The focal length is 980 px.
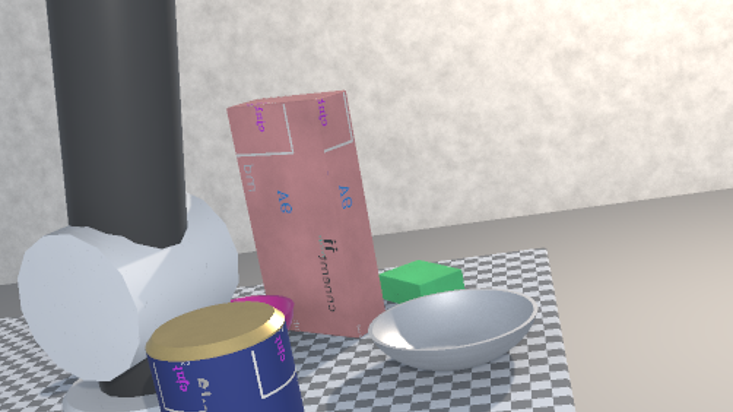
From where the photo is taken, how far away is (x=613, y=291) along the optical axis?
8.689 ft

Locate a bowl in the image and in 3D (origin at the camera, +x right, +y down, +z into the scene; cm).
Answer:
(454, 327), at (6.5, 9.0, 72.0)

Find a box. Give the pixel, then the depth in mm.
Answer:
[308, 209], 746 mm

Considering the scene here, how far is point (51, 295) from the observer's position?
599 mm

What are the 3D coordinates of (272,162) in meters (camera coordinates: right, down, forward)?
(-0.073, -0.033, 0.756)

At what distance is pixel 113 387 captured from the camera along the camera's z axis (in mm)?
621

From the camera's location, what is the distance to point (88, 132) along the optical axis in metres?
0.57

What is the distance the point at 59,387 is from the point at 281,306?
18.7 centimetres

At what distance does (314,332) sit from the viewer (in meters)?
0.78

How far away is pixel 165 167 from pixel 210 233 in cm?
6.7

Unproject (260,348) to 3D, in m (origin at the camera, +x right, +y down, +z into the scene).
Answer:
(-0.047, 0.063, 0.429)

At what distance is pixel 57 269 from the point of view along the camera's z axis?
0.59 meters

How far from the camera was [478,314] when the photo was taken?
721mm

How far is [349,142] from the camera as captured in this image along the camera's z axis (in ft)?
2.44
